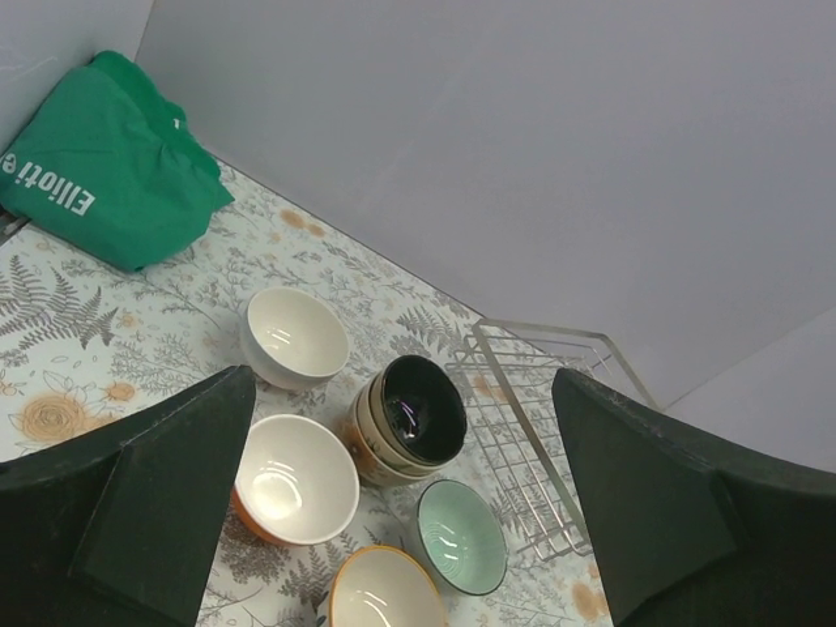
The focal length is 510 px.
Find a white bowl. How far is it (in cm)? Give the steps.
Position in the image: (294, 340)
Endpoints: (242, 326), (348, 354)
Apparent size = sqrt((348 - 242)^2 + (354 - 326)^2) = 110 px
Actual size ≈ 11.9 cm
Distance from the camera = focal length * actual size / apparent size = 510 * 11.9 / 110 = 55.2 cm
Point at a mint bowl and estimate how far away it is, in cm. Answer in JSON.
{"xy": [457, 541], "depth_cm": 53.0}
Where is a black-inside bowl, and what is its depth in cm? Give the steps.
Position in the image: (422, 401)
Endpoints: (392, 362), (454, 455)
Apparent size = sqrt((454 - 392)^2 + (455 - 362)^2) = 112 px
Actual size ≈ 11.2 cm
Distance from the camera = focal length * actual size / apparent size = 510 * 11.2 / 112 = 51.0 cm
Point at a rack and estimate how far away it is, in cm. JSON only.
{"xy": [527, 469], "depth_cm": 72.7}
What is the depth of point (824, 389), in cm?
89.0
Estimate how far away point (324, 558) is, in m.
0.459
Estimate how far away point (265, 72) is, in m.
0.710
